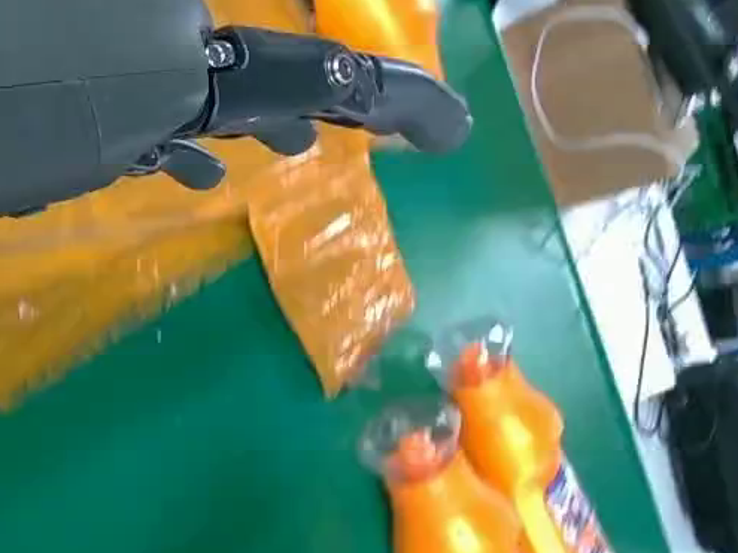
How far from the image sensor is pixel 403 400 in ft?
1.416

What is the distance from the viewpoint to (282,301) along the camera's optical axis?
35.8cm

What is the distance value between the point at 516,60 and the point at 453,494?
1.571 ft

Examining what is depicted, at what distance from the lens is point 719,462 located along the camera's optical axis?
869mm

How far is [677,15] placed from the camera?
2.086 feet

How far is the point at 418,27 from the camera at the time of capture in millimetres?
402

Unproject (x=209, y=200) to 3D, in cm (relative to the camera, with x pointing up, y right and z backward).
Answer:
(3.9, -8.3, -32.7)

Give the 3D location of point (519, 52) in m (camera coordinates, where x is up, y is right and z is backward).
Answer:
(0.227, 0.150, -0.681)

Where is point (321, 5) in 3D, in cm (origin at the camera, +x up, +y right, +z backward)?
(16.5, -3.0, -39.6)

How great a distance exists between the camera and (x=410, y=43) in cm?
39.9

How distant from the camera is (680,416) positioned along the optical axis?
0.880 m

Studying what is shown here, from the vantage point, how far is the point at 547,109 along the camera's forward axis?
2.241 ft

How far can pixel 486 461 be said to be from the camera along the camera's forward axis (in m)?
0.428

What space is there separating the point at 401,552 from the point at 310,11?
1.129 feet
